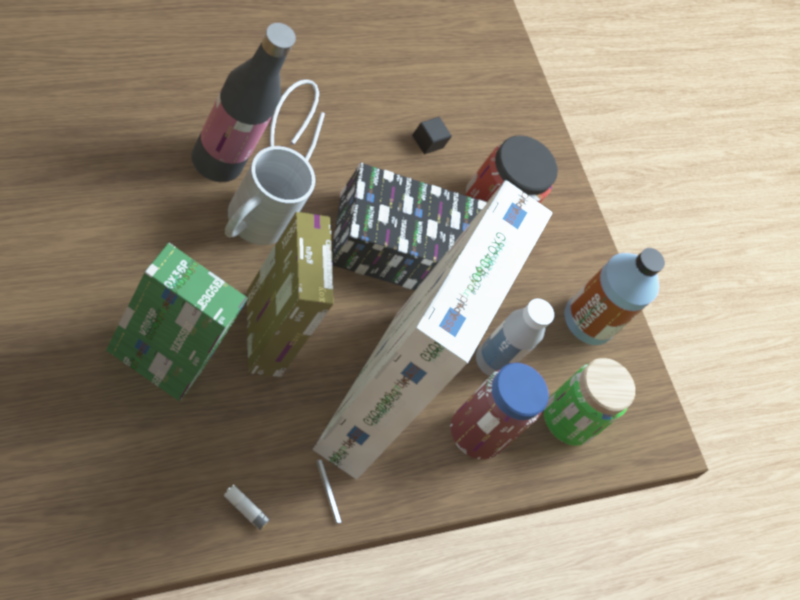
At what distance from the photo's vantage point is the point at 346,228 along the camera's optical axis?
1671mm

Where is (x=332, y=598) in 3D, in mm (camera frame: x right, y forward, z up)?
(-104, 2350, -460)

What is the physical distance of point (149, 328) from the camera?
1.475 m

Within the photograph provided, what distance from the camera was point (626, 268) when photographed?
1694 mm

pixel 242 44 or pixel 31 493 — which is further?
pixel 242 44

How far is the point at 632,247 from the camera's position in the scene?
115.21 inches

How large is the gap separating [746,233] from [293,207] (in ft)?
5.430

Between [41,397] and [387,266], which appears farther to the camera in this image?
[387,266]

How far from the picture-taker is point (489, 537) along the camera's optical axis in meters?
2.506

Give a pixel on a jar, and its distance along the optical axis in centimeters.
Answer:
(499, 411), 156.6 centimeters

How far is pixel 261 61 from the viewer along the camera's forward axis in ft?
5.047

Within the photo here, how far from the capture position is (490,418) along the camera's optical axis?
5.172ft

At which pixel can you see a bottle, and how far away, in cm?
[614,296], 170.3 cm

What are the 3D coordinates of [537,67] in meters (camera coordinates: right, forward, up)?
(0.177, 1.964, 0.299)

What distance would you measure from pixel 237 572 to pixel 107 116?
0.529 metres

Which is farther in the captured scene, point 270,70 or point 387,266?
point 387,266

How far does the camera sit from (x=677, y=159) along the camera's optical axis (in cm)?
308.5

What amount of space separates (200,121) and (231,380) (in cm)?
32.2

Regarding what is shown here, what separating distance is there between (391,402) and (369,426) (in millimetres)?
58
